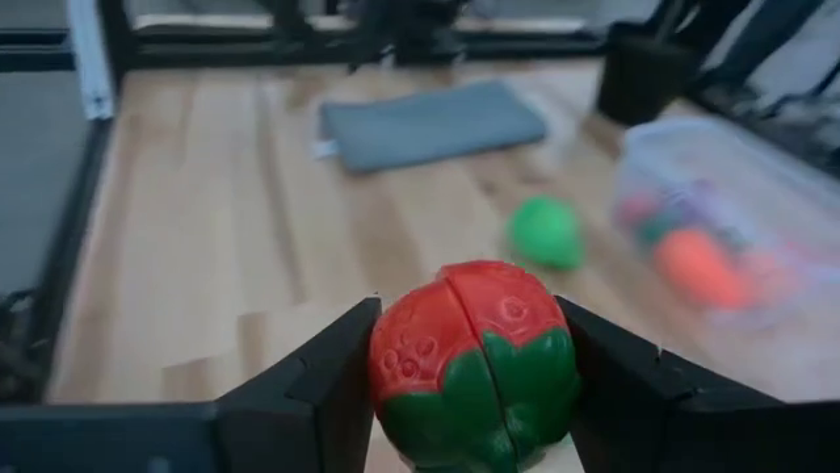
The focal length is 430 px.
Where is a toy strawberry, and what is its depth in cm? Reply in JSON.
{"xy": [475, 364], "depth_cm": 7.3}
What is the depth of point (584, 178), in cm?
44.4
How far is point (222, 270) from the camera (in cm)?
30.0
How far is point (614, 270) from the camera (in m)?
0.35
